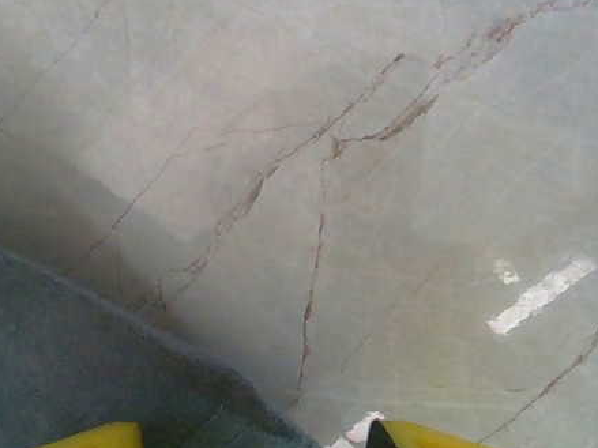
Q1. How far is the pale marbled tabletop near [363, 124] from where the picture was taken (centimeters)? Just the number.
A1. 10.0

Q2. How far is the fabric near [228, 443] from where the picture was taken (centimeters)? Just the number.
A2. 9.9

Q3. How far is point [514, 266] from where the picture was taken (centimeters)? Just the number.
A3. 10.2

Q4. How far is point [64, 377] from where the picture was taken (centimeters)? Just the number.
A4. 9.7

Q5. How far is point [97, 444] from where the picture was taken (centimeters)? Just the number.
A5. 7.7

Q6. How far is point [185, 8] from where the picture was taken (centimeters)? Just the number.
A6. 9.8

